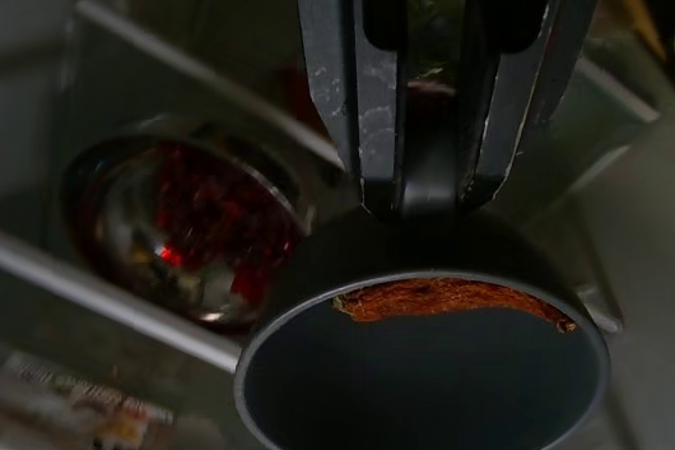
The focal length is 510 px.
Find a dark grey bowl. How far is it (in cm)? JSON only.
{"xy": [445, 397], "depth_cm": 18.8}
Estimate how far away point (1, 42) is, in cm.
24.2
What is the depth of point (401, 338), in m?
0.196
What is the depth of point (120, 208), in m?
0.341
